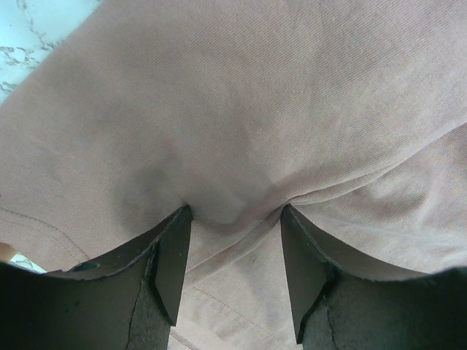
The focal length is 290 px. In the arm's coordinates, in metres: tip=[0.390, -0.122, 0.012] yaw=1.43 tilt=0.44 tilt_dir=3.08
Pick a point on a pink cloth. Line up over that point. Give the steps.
Pink cloth: pixel (236, 109)
Going straight down, the gripper lands at: (234, 211)
Error right in the picture ≈ 0.001 m
Error up in the picture ≈ 0.054 m
Picture right, in the arm's axes = (cos(yaw), sin(yaw)) = (cos(1.43), sin(1.43)) = (0.140, 0.990)
Picture up, in the arm's axes = (-sin(yaw), cos(yaw)) = (-0.990, 0.140)
Move = error right × picture right + error up × picture up = 0.001 × (0.140, 0.990) + 0.054 × (-0.990, 0.140) = (-0.053, 0.009) m
New position = tip + move = (0.390, -0.122) + (-0.053, 0.009) = (0.337, -0.113) m
Length of the move = √((-0.053)² + 0.009²) = 0.054 m
Lined up before the move (within 0.02 m)? 0.054 ≥ 0.02, so no
